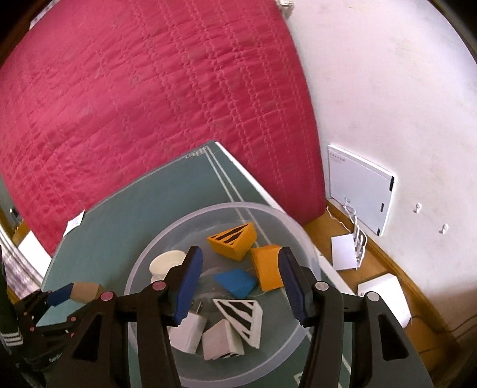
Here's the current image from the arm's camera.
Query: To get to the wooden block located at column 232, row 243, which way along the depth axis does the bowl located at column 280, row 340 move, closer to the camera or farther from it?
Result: farther
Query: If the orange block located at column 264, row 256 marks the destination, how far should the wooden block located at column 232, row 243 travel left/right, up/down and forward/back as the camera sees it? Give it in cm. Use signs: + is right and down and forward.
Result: [3.2, 0.9, -2.5]
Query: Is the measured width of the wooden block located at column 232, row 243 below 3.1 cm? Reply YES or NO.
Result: NO
